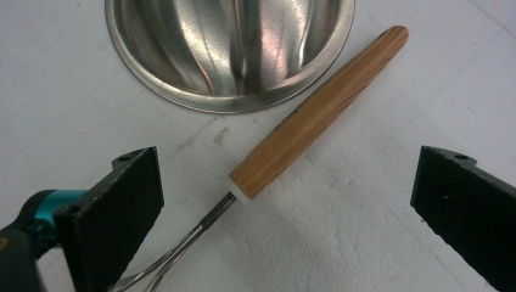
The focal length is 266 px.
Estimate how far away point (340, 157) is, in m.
0.14
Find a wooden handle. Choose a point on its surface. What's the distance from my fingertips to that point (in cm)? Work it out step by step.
Where the fingertips would meet: at (278, 160), depth ≈ 11.2 cm
Wooden handle: at (319, 113), depth ≈ 12.7 cm
Forward = object depth - fingertip depth = 12.7 - 11.2 = 1.5 cm
Right of the fingertips ≈ 2.1 cm
Down from the fingertips ≈ -2.2 cm
Straight-line distance = √(forward² + right² + down²) = √(1.5² + 2.1² + (-2.2)²) = 3.4 cm
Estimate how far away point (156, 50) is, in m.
0.15
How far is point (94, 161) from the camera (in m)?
0.14
